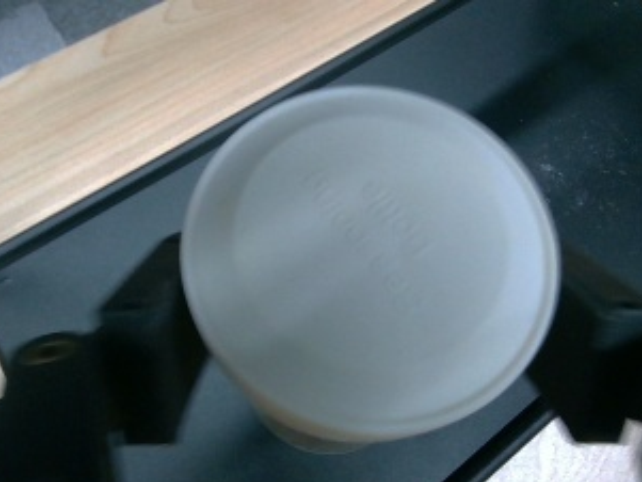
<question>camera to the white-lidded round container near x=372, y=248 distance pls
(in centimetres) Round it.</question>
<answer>Close to 8 centimetres.</answer>
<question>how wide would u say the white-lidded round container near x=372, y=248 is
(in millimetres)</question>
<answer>Around 66 millimetres across.</answer>
